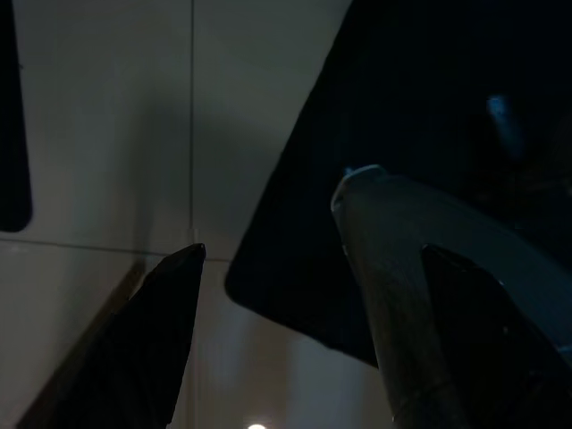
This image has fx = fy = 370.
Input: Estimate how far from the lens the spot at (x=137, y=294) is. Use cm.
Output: about 8.3 cm
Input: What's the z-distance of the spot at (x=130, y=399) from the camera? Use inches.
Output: about 2.7 in
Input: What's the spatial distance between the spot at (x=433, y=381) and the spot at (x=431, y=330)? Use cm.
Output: about 1.6 cm
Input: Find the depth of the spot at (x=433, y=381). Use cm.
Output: about 9.9 cm
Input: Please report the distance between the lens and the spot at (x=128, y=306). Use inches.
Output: about 3.1 in
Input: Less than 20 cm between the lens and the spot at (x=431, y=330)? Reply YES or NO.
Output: YES
